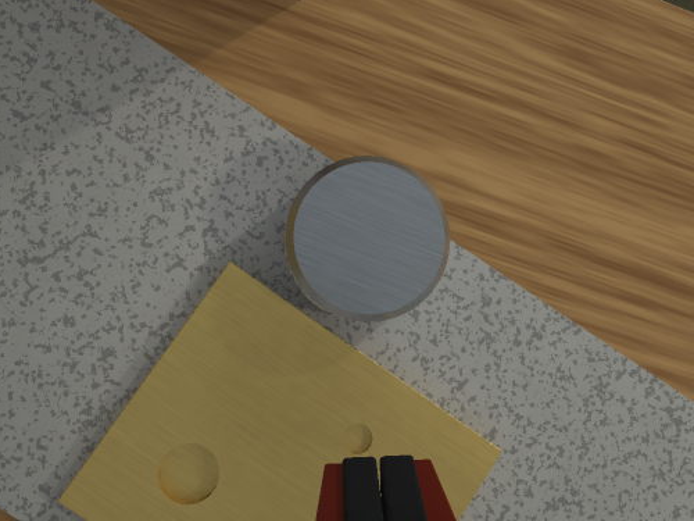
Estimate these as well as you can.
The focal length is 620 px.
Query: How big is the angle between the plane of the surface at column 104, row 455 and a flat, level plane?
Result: 0°
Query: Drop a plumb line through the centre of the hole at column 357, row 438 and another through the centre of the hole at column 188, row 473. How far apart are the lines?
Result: 9 centimetres
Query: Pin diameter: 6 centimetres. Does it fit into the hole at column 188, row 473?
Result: no
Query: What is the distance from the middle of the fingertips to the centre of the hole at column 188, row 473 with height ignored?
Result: 8 centimetres
